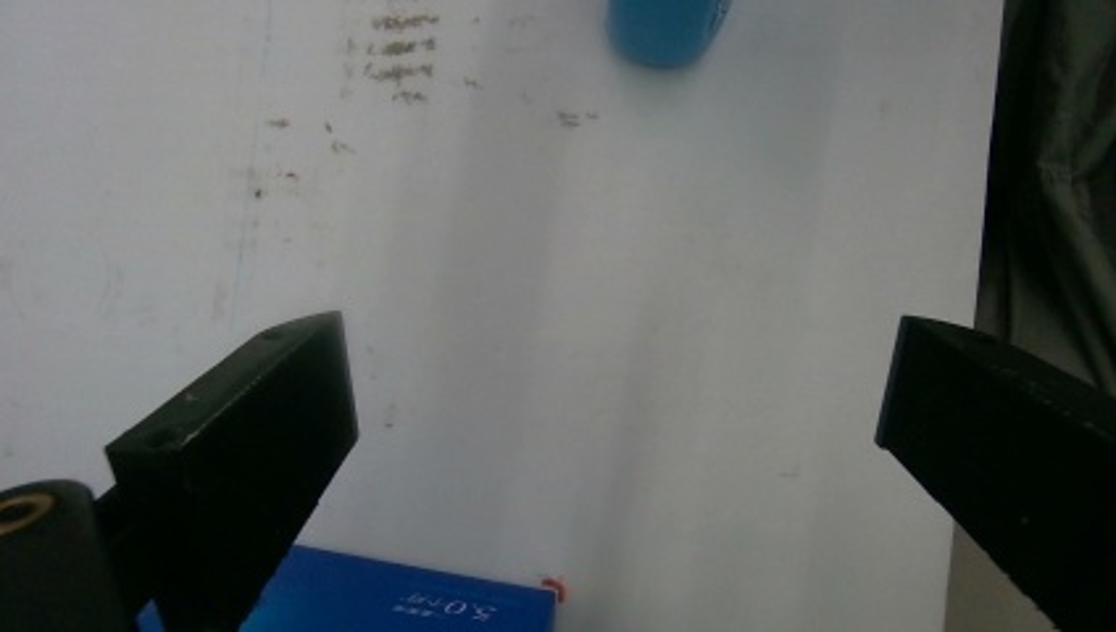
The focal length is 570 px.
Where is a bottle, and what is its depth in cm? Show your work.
Location: (661, 30)
Opposite edges: (609, 34), (714, 34)
Apparent size = 714 - 609 = 105 px
Actual size: about 4.0 cm
Depth = focal length * actual size / apparent size = 570 * 4.0 / 105 = 21.7 cm
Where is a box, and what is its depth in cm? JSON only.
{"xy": [330, 593], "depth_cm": 20.2}
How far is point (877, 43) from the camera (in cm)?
22.4
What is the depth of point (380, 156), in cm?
24.1
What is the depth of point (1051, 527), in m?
0.064
